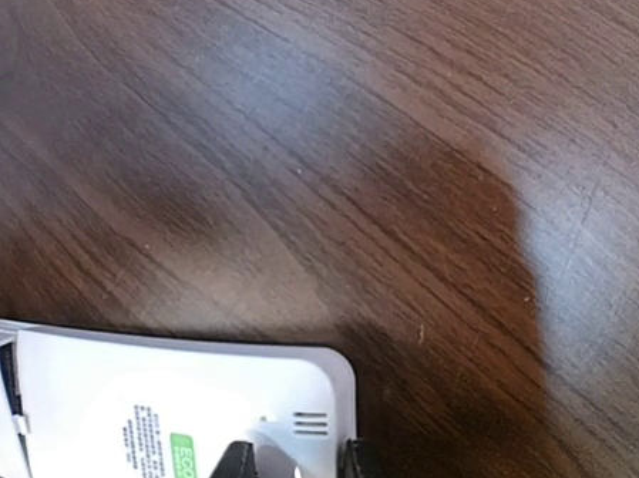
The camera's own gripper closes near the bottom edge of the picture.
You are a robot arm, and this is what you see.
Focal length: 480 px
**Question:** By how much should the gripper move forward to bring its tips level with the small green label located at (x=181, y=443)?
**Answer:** 0.8 centimetres

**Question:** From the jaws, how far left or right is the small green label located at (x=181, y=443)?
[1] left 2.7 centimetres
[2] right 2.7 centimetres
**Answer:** [1]

